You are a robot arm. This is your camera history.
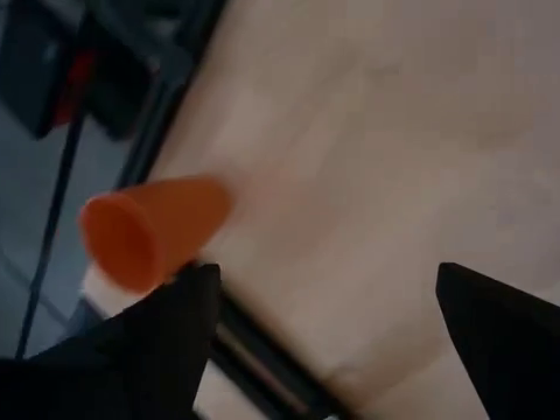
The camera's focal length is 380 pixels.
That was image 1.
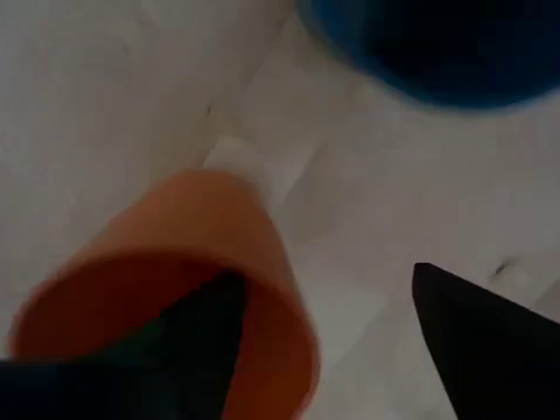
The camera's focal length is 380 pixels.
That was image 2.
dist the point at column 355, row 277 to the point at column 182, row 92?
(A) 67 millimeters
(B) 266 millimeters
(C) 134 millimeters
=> C
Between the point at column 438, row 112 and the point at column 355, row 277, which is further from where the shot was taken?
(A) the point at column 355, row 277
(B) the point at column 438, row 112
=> A
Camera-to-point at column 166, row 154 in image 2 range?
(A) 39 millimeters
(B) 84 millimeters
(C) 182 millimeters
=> C
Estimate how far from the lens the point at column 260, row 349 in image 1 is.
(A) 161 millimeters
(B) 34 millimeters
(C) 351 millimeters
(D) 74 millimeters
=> C
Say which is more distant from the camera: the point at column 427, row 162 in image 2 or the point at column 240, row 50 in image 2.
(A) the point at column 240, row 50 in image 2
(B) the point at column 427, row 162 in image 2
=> B
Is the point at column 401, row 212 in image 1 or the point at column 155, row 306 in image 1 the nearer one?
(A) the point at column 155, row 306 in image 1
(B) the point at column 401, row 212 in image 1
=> A
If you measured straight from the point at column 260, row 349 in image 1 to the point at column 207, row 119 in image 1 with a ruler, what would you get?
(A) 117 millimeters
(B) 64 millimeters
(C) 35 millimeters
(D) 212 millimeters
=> D
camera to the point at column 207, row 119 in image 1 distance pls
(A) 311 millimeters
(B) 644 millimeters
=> A
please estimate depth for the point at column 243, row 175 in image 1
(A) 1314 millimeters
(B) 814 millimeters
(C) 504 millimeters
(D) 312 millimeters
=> D
